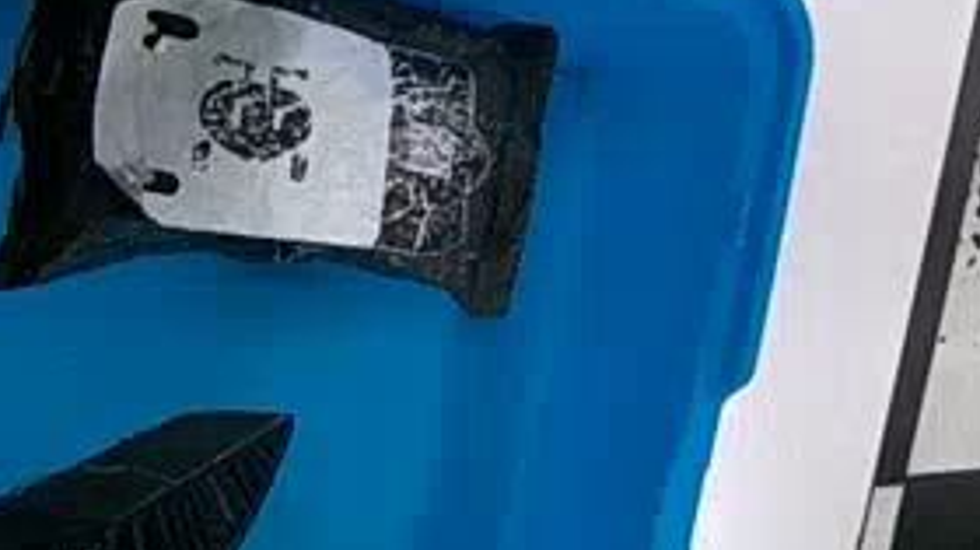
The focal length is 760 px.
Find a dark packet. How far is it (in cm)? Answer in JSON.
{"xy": [306, 148], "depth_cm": 18.0}
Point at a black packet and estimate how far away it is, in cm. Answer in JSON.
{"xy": [456, 215], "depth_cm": 20.7}
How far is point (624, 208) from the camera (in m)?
0.25
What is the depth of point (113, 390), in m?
0.20
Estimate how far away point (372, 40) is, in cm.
19.5
